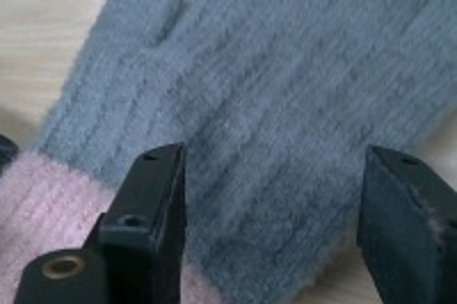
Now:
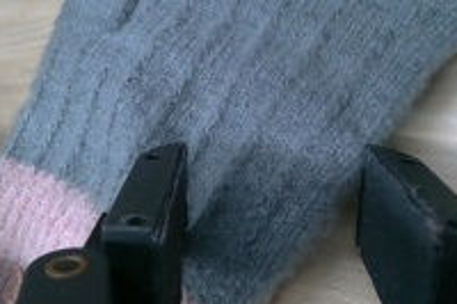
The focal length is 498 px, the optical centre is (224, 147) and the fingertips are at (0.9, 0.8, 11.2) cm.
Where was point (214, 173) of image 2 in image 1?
[242, 187]
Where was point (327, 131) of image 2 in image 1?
[349, 156]
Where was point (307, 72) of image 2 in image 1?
[334, 104]
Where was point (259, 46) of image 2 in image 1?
[292, 78]
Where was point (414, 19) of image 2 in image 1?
[433, 69]
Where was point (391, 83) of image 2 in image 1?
[410, 120]
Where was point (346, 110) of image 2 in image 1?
[367, 139]
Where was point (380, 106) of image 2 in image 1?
[399, 138]
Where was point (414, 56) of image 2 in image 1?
[431, 99]
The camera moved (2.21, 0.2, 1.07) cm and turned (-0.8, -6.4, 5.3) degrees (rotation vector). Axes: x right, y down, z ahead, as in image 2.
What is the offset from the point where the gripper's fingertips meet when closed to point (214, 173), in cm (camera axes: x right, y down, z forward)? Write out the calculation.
Same point in image 1: (242, 187)
Lens distortion: small
Corrected for the turn = (242, 187) rotated by (0.8, 6.4, -5.3) degrees = (301, 176)
Parallax in x = 301 − 214 = 87 px
Pixels from centre = 301 − 224 = 77 px
Depth = (focal length × move right − pixels from centre × move ahead) ÷ parallax = (498 × 2.21 − 77 × 1.07) ÷ 87 = (1100.58 − 82.39) ÷ 87 = 1018.19 ÷ 87 = 11.7 cm
Right of the camera = (x − centre x) × depth ÷ focal length = (214 − 224) × 11.7 ÷ 498 = -0.2 cm
Down from the camera = (y − centre y) × depth ÷ focal length = (173 − 147) × 11.7 ÷ 498 = 0.6 cm
Offset = (right, down, depth) − fingertips = (-0.2, 0.6, 11.7) − (0.9, 0.8, 11.2) = (-1.1, -0.2, 0.5) cm
Between the fingers? maybe
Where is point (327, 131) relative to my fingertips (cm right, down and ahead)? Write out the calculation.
Same point in image 1: (349, 156)
Lens distortion: small
Corrected for the turn = (349, 156) rotated by (0.8, 6.4, -5.3) degrees = (410, 135)
Parallax in x = 410 − 327 = 83 px
Pixels from centre = 410 − 224 = 186 px
Depth = (focal length × move right − pixels from centre × move ahead) ÷ parallax = (498 × 2.21 − 186 × 1.07) ÷ 83 = (1100.58 − 199.02) ÷ 83 = 901.56 ÷ 83 = 10.9 cm
Right of the camera = (x − centre x) × depth ÷ focal length = (327 − 224) × 10.9 ÷ 498 = 2.3 cm
Down from the camera = (y − centre y) × depth ÷ focal length = (131 − 147) × 10.9 ÷ 498 = -0.4 cm
Offset = (right, down, depth) − fingertips = (2.3, -0.4, 10.9) − (0.9, 0.8, 11.2) = (1.4, -1.2, -0.3) cm
Between the fingers? maybe
